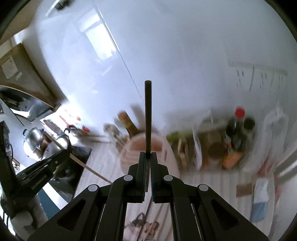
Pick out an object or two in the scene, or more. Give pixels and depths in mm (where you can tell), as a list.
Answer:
- holder (137, 146): 327 mm
- dark chopstick (148, 115)

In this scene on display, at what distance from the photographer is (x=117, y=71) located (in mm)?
317

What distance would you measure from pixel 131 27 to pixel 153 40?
0.068 m

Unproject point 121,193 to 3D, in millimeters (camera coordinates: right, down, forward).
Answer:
(-16, 42, 60)

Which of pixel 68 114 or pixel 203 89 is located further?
pixel 68 114

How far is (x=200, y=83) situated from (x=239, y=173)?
0.376 meters

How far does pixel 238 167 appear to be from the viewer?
32.5cm

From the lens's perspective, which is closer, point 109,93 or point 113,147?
point 109,93

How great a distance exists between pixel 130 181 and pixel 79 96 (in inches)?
20.01

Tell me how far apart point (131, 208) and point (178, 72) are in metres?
0.516

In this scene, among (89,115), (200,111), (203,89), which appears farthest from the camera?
(89,115)

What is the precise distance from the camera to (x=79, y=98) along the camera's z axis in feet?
1.478

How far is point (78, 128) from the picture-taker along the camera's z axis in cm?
67.8

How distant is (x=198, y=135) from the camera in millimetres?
374

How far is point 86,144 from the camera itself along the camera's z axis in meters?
0.734

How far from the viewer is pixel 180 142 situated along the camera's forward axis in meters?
0.358

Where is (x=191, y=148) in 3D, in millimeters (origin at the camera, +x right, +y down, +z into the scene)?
(157, 84, 378)

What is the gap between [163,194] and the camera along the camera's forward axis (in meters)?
0.066
